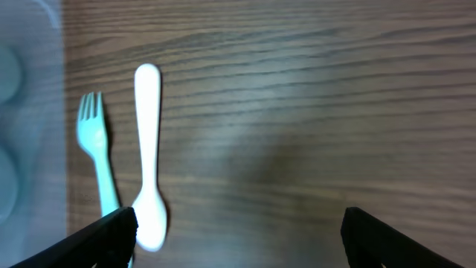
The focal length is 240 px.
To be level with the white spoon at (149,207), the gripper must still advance 90 millimetres.
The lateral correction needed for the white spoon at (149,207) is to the left.
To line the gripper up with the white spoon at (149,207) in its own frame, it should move 75 millimetres left and 74 millimetres down.
